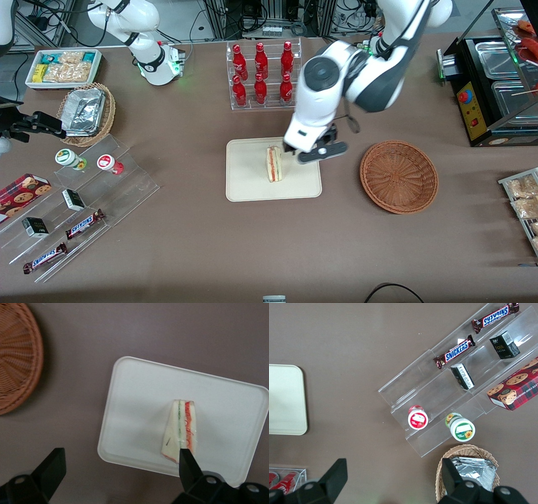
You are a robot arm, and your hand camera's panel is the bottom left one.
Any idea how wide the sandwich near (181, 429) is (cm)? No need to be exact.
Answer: 7 cm
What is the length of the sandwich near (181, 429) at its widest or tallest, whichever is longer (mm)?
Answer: 152 mm
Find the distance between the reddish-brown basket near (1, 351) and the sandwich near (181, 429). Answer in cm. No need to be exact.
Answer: 45 cm
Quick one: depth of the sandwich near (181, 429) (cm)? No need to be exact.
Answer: 44 cm
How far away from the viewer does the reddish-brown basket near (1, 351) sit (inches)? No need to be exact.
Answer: 17 in
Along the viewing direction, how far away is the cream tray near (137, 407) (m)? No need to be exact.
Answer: 0.47 m
